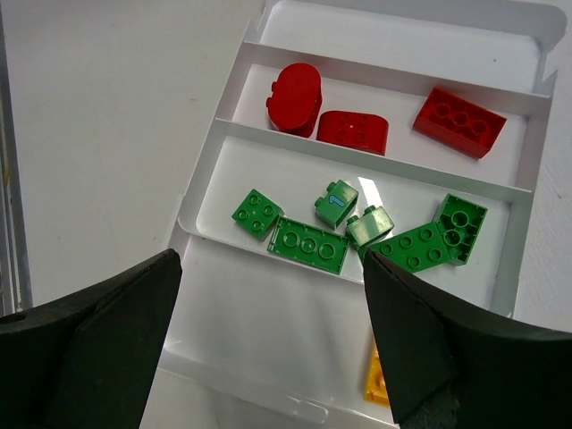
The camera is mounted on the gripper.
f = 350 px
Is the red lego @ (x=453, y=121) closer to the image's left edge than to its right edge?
no
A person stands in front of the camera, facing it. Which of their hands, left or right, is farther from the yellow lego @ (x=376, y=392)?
right
